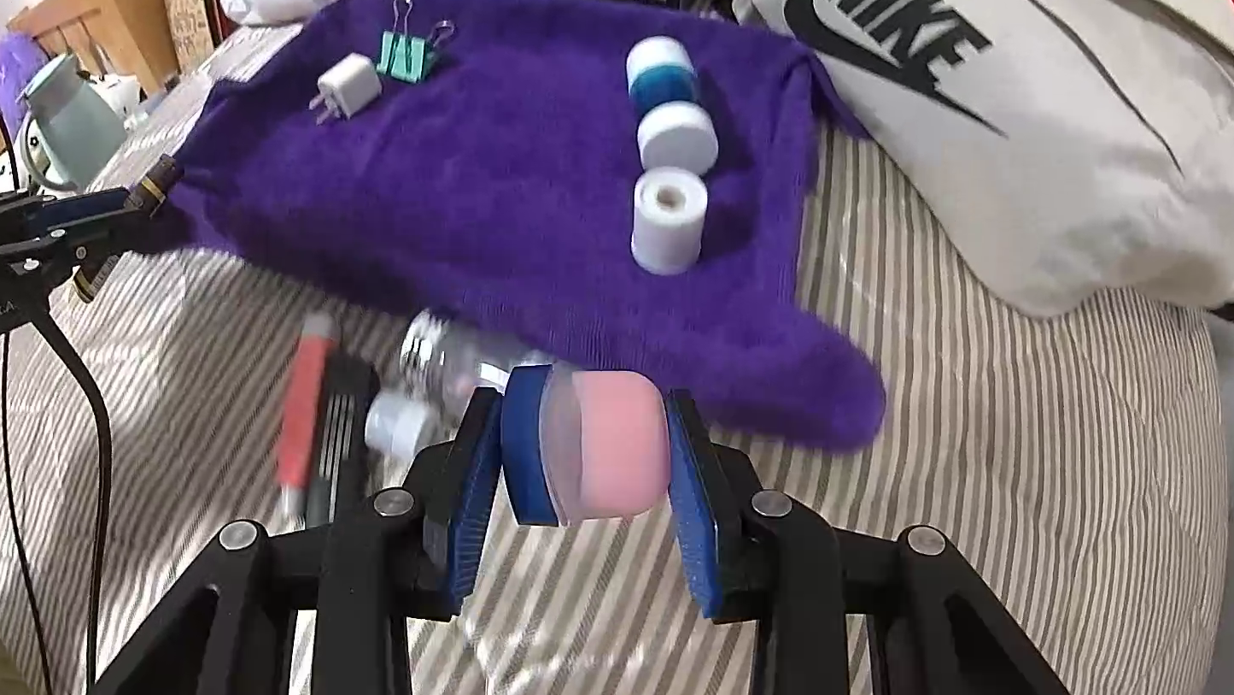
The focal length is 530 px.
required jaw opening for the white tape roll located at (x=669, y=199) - 0.026 m.
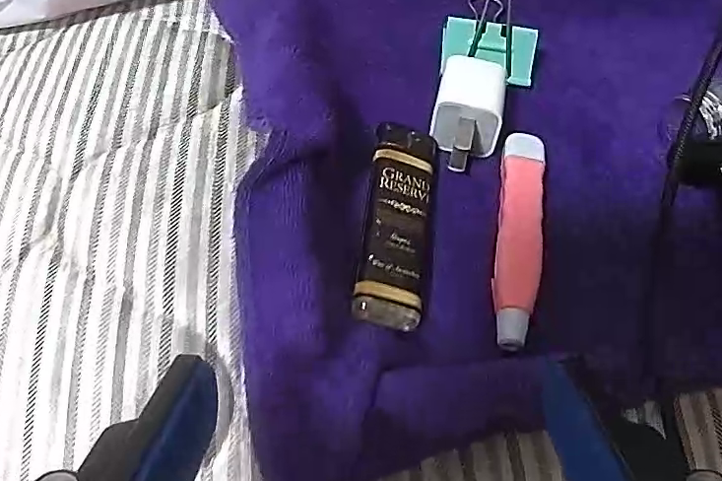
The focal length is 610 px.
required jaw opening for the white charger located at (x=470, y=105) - 0.025 m.
